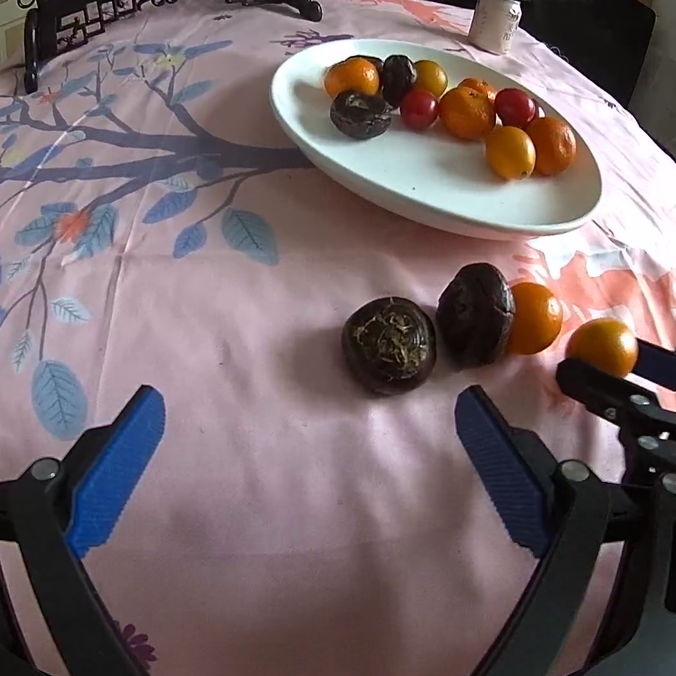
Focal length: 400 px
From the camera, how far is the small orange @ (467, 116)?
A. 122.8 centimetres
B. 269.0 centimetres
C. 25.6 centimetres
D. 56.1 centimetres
C
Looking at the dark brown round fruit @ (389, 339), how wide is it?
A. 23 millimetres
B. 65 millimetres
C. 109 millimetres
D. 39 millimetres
D
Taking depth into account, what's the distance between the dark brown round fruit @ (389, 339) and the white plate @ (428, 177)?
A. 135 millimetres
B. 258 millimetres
A
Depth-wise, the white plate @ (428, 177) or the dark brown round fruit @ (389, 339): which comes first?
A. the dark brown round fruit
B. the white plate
A
